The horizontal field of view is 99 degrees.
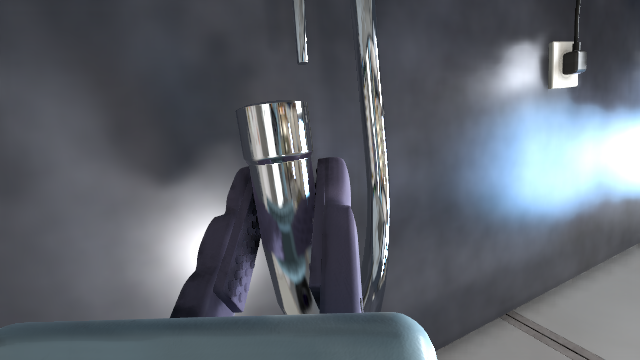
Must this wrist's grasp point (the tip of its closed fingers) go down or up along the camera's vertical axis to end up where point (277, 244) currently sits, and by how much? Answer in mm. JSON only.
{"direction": "down", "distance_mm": 26}

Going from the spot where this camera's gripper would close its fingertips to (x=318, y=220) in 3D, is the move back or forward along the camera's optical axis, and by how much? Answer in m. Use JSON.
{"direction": "back", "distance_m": 0.029}

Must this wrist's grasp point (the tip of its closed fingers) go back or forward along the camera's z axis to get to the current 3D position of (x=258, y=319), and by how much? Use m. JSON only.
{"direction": "back", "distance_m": 0.061}

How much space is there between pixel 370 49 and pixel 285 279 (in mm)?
224

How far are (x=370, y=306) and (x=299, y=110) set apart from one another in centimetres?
15.5

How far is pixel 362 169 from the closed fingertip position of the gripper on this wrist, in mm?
277

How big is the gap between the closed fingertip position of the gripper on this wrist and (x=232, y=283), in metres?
0.056

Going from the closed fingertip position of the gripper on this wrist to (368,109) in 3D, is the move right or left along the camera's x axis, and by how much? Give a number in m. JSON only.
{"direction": "right", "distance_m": 0.046}

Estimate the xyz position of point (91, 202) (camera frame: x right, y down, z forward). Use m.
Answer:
(-0.225, 0.022, 0.273)

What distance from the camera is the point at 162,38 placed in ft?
0.920

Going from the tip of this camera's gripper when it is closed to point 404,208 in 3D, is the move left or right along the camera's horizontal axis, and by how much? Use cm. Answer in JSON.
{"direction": "right", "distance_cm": 13.0}

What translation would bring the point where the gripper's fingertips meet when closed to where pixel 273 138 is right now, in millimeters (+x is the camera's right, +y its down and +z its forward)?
(-15, -10, -30)

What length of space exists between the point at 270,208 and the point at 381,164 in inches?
7.58

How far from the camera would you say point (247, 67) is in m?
0.315

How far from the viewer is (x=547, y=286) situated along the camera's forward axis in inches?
23.74

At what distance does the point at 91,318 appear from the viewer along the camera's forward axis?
28.3 centimetres

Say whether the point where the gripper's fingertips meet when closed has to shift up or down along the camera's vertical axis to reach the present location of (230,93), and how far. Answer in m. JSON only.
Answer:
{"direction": "up", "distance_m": 0.094}

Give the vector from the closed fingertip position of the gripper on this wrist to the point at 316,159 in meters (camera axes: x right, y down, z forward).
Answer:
(-0.004, -0.024, 0.241)

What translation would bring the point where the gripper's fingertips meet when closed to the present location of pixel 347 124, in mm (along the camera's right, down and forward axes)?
(37, -71, 253)

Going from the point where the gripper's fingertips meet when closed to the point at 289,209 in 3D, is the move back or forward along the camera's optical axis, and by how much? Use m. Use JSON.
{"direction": "back", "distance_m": 0.024}
